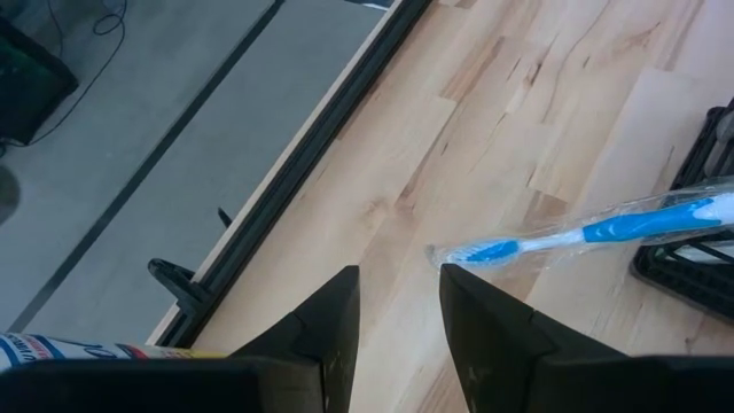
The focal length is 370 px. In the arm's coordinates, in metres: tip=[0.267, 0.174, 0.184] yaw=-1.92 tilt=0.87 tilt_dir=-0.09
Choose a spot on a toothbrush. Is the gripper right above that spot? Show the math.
Toothbrush: pixel (707, 212)
Where the gripper would land: (461, 351)
Gap right in the image: about 0.124 m
Gap up in the image: about 0.042 m
Image right, in the arm's axes = (cos(yaw), sin(yaw)) = (cos(-1.92), sin(-1.92)) = (-0.342, -0.940)
Image up, in the arm's axes = (-sin(yaw), cos(yaw)) = (0.940, -0.342)
Move = gap right * image right + gap up * image up = 0.124 * (-0.342, -0.940) + 0.042 * (0.940, -0.342) = (-0.003, -0.131) m
New position = tip + move = (0.267, 0.174) + (-0.003, -0.131) = (0.264, 0.043) m
Length of the move = sqrt((-0.003)^2 + (-0.131)^2) = 0.131 m
Lined up (within 0.02 m)? 0.131 >= 0.02, so no
